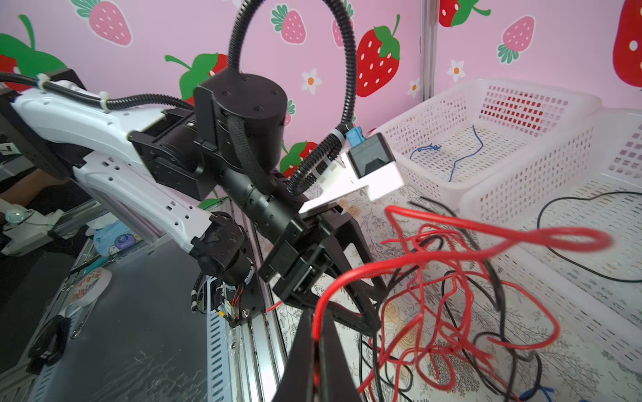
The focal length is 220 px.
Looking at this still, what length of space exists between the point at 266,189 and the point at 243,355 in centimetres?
32.8

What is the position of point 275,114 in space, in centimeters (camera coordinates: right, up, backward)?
(-3.0, 5.7, -16.4)

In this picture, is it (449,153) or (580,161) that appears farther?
(449,153)

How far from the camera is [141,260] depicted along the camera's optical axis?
0.64 metres

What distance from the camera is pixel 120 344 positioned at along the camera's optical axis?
1.528ft

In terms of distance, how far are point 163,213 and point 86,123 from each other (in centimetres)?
14.5

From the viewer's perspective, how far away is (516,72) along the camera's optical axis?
1.827 ft

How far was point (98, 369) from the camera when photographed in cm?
44.1

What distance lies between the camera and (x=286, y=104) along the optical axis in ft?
0.56

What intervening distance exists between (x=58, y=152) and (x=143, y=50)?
11.66 inches

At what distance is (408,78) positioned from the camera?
0.77 m

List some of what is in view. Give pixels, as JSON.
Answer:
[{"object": "red cable", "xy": [364, 271]}]

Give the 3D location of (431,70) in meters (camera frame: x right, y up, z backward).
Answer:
(0.391, 0.400, -0.764)

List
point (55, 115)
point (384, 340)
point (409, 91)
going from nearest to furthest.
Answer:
point (55, 115), point (384, 340), point (409, 91)

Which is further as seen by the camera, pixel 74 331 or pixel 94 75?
pixel 74 331

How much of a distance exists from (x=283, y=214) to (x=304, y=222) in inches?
1.24

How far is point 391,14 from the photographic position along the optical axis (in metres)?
0.65

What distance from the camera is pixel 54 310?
596 mm
